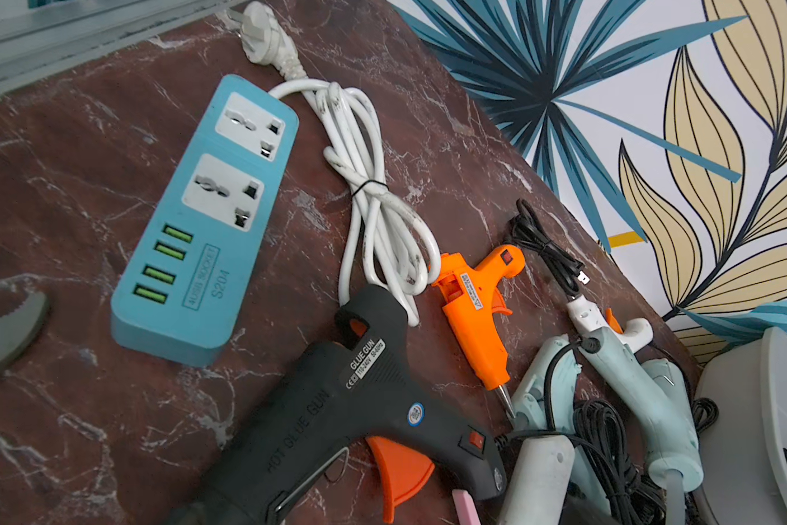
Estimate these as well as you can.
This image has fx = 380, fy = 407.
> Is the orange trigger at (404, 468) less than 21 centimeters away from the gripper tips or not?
yes
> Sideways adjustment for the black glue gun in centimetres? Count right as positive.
-1.8
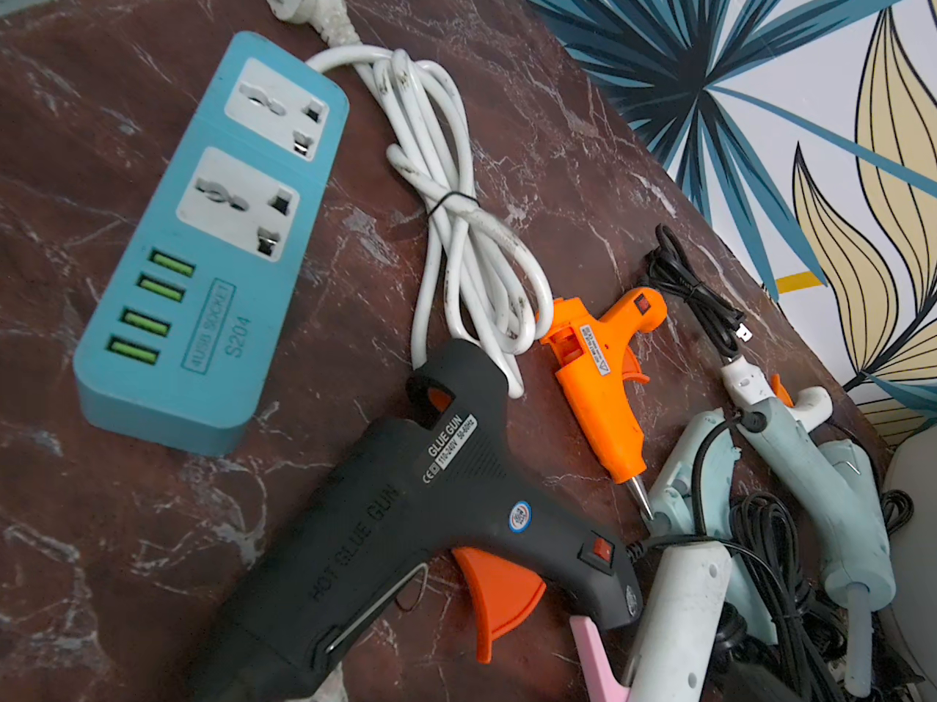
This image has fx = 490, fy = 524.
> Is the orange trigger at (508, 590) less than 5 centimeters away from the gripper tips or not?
no
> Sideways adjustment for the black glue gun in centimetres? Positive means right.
-2.2
